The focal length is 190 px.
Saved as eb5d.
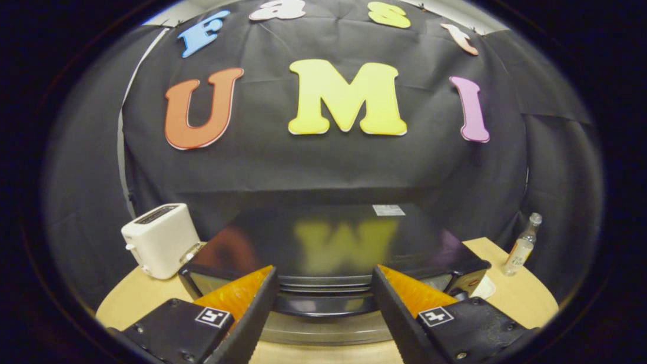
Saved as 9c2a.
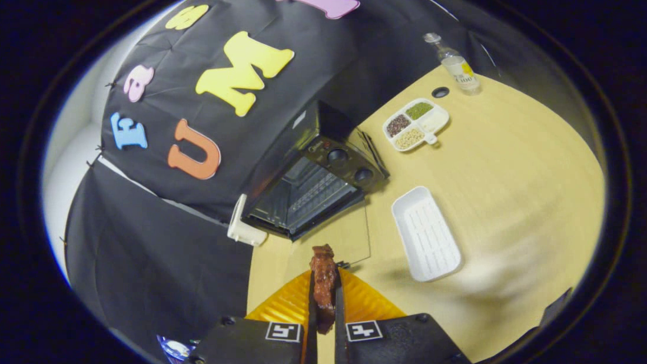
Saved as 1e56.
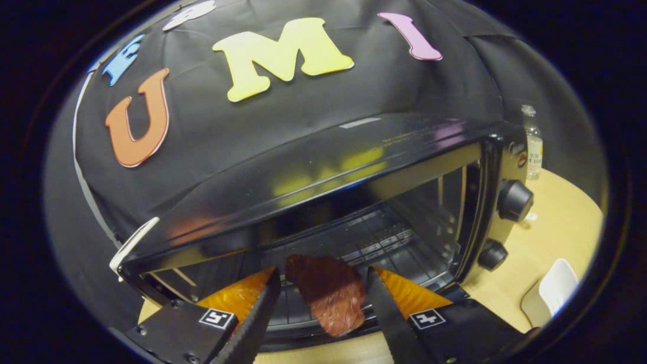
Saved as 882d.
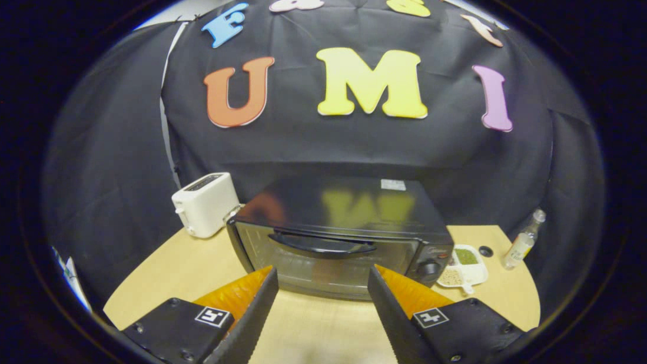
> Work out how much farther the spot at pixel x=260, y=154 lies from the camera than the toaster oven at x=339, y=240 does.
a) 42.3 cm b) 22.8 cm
a)
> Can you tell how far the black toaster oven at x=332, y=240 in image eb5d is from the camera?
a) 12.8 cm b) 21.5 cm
b)
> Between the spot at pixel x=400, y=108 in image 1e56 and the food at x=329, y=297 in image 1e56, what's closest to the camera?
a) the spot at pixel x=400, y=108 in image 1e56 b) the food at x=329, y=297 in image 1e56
b)
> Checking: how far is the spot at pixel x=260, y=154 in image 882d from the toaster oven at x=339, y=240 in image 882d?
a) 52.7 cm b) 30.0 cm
a)
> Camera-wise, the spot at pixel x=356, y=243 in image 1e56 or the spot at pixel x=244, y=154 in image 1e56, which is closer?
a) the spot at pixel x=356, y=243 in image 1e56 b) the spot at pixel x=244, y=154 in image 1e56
a)
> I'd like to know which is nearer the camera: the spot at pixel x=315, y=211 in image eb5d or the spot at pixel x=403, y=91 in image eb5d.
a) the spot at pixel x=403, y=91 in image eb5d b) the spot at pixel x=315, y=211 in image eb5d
b)
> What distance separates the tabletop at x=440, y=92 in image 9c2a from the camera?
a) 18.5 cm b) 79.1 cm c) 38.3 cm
c)
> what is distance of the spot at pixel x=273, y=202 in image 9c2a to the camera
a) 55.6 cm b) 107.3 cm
a)
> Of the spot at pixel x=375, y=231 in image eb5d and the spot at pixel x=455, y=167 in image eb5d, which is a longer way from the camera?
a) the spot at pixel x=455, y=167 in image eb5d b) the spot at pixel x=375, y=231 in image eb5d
a)
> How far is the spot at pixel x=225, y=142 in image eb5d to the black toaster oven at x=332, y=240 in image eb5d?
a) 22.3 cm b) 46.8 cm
b)
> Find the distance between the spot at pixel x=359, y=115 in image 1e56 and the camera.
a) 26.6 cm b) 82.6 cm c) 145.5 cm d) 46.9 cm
d)
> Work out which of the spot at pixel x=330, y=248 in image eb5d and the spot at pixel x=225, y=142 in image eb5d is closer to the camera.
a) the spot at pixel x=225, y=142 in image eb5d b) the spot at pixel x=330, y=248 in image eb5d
b)
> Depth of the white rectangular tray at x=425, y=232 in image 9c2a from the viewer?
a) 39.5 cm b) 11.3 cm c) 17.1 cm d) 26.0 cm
d)
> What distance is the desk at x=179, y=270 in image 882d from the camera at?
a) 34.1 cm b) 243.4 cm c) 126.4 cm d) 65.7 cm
a)
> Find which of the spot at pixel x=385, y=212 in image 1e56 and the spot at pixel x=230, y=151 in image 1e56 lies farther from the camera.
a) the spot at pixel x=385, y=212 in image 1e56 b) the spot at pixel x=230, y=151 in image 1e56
b)
